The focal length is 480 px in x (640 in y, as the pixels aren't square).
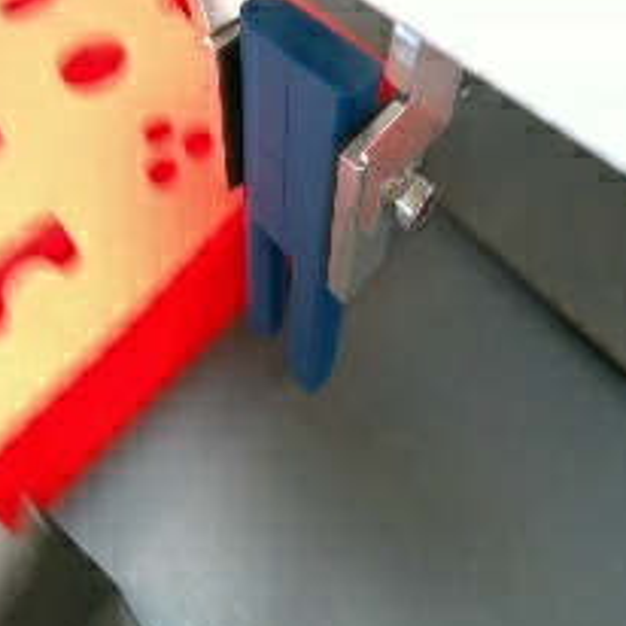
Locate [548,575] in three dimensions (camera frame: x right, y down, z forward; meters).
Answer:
(0.091, 0.076, 0.191)

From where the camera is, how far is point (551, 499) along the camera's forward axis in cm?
20.4

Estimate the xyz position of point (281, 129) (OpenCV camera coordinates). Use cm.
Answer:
(-0.8, -3.6, 12.2)

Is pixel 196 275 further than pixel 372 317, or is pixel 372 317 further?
pixel 372 317

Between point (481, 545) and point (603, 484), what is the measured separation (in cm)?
5.8

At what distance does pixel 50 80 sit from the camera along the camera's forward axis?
0.226m

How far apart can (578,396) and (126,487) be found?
0.204 meters

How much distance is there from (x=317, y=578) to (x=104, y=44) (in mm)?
226

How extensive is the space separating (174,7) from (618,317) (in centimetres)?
25.4

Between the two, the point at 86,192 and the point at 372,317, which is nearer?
the point at 86,192

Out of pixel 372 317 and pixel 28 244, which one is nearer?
pixel 28 244

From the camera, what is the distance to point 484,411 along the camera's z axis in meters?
0.219

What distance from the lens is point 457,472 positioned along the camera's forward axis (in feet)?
0.677

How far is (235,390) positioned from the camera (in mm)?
215

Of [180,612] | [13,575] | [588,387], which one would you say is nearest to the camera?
[13,575]

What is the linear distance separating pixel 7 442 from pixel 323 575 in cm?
12.0

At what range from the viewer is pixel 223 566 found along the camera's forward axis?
183mm

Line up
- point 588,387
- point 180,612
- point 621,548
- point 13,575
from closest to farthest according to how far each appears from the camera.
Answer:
1. point 13,575
2. point 180,612
3. point 621,548
4. point 588,387

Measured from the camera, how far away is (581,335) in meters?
0.241

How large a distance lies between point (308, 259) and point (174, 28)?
0.554 feet

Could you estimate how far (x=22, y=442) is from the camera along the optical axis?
15.7 cm

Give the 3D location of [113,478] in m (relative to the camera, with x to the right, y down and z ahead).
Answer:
(-0.084, 0.053, 0.194)

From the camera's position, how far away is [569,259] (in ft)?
0.765
